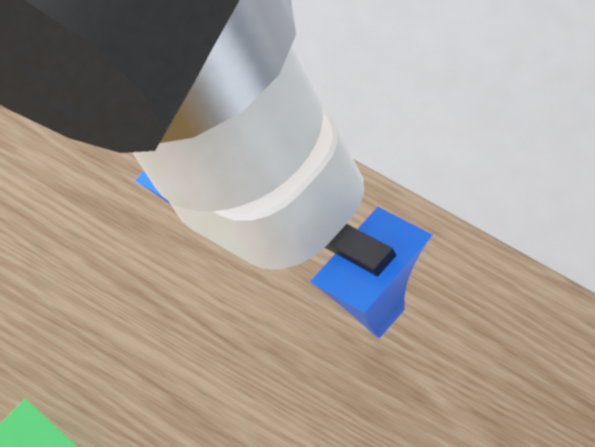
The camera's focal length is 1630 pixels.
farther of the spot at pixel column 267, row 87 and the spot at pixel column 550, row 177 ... spot at pixel column 550, row 177
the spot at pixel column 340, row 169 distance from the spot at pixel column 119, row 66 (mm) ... 146
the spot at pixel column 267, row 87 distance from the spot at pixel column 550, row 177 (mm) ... 1343
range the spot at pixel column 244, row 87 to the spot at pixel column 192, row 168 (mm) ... 43
